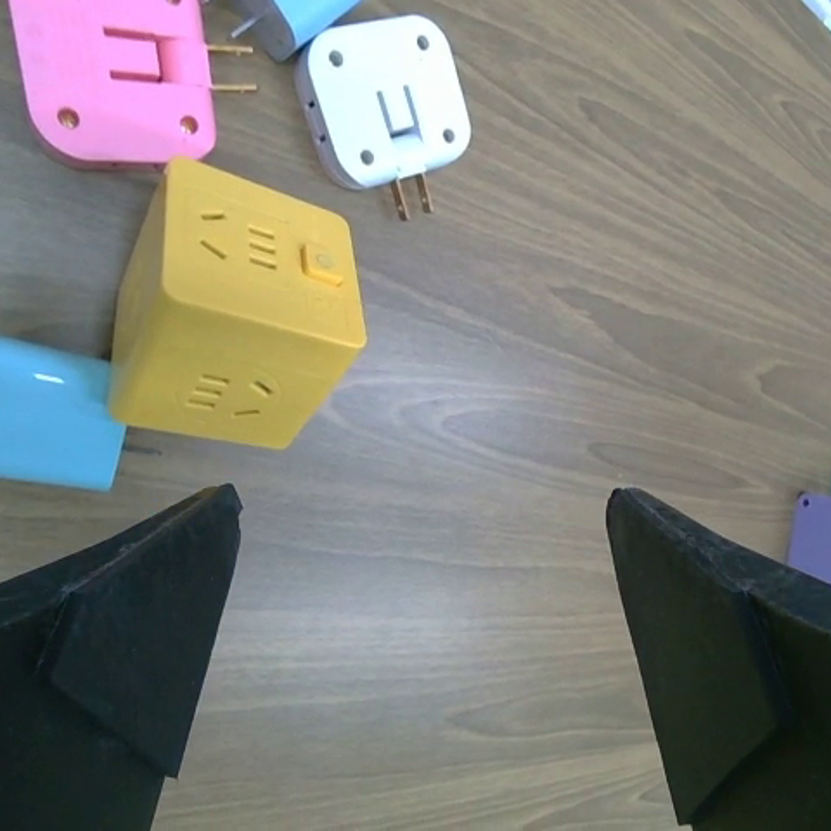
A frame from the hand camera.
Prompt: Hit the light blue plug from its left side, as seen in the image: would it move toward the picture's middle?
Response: Yes

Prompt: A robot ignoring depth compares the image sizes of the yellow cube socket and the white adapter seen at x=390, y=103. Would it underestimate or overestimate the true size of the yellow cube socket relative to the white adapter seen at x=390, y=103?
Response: Overestimate

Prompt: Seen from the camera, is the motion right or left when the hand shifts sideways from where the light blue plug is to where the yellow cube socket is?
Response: Right

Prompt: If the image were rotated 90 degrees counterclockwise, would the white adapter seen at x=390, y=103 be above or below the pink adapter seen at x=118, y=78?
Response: Above

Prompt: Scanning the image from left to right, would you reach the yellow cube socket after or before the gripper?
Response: Before

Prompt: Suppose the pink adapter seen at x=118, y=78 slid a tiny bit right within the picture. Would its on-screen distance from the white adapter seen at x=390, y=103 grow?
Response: No

